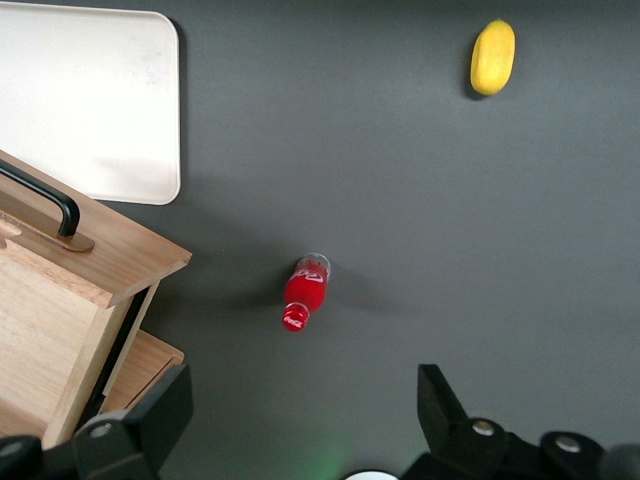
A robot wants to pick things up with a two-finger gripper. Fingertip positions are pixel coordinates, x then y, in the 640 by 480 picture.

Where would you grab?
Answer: [[280, 292], [310, 330]]

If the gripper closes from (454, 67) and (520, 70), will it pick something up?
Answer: Yes

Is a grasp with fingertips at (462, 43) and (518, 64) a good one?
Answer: Yes

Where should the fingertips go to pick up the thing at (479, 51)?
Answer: [[462, 51], [516, 66]]

